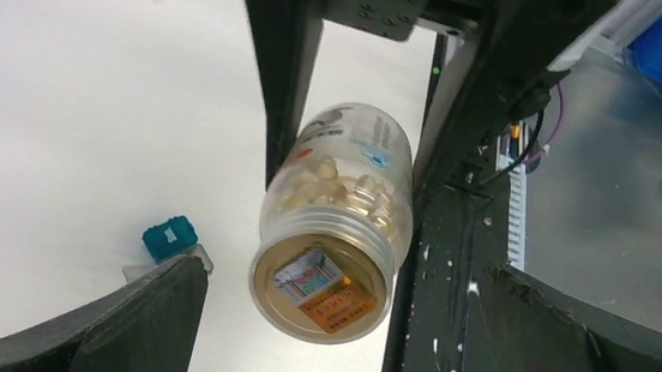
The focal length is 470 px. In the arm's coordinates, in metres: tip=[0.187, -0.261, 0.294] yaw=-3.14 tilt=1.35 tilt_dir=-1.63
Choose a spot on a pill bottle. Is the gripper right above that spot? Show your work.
Pill bottle: pixel (336, 210)
Going straight down, the gripper lands at: (341, 267)
Error right in the picture ≈ -0.009 m
Error up in the picture ≈ 0.006 m
Picture right, in the arm's axes = (cos(yaw), sin(yaw)) = (cos(-3.14), sin(-3.14)) = (-1.000, -0.002)
Picture up, in the arm's axes = (-sin(yaw), cos(yaw)) = (0.002, -1.000)
Move = error right × picture right + error up × picture up = -0.009 × (-1.000, -0.002) + 0.006 × (0.002, -1.000) = (0.009, -0.006) m
Goal = tip + move = (0.187, -0.261) + (0.009, -0.006) = (0.196, -0.267) m
Length of the move = √(0.009² + (-0.006)²) = 0.011 m
Lined up (within 0.02 m)? 0.011 < 0.02, so yes
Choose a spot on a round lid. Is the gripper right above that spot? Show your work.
Round lid: pixel (318, 288)
Going straight down, the gripper lands at: (341, 267)
Error right in the picture ≈ -0.011 m
Error up in the picture ≈ -0.012 m
Picture right, in the arm's axes = (cos(yaw), sin(yaw)) = (cos(-3.14), sin(-3.14)) = (-1.000, -0.002)
Picture up, in the arm's axes = (-sin(yaw), cos(yaw)) = (0.002, -1.000)
Move = error right × picture right + error up × picture up = -0.011 × (-1.000, -0.002) + (-0.012) × (0.002, -1.000) = (0.011, 0.012) m
Goal = tip + move = (0.187, -0.261) + (0.011, 0.012) = (0.198, -0.249) m
Length of the move = √(0.011² + 0.012²) = 0.016 m
Lined up (within 0.02 m)? 0.016 < 0.02, so yes
